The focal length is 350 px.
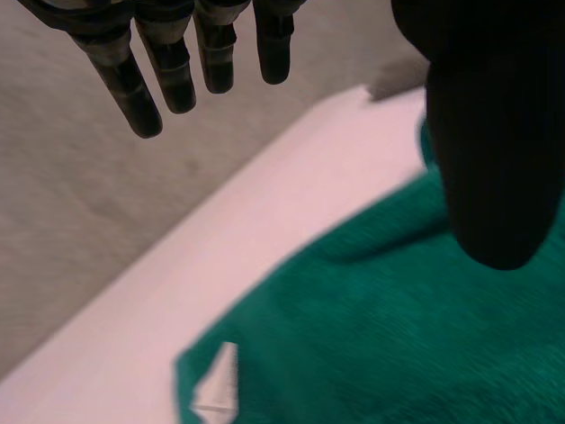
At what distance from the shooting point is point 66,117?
0.57 m

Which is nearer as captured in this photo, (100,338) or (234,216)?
(100,338)

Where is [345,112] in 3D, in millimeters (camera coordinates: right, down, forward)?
(127, -199, 710)

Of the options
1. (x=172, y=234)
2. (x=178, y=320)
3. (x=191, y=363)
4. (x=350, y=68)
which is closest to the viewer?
(x=191, y=363)

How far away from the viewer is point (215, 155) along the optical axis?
0.75m

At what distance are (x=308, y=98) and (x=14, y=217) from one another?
70.4cm

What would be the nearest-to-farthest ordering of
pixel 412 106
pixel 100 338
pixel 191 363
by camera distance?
pixel 191 363 → pixel 100 338 → pixel 412 106

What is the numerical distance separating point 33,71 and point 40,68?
0.037ft

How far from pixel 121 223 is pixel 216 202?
0.17 m

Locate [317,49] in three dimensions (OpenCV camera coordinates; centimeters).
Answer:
(9.6, -45.2, 97.9)

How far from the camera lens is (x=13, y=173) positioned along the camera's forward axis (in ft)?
1.71

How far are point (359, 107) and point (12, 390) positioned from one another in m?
0.70

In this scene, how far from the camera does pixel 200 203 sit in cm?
72.2

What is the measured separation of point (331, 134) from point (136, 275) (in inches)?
16.10

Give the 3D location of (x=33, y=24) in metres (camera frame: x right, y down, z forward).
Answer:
(-0.384, -0.289, 0.547)

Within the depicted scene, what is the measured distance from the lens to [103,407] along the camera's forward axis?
309mm

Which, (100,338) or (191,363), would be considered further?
(100,338)

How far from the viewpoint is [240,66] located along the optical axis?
0.81 m

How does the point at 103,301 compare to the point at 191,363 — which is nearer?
the point at 191,363

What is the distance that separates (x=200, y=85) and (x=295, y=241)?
494 millimetres

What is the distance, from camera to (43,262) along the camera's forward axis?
1.774 ft

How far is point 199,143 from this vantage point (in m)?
0.73

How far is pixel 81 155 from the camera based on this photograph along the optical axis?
0.58m
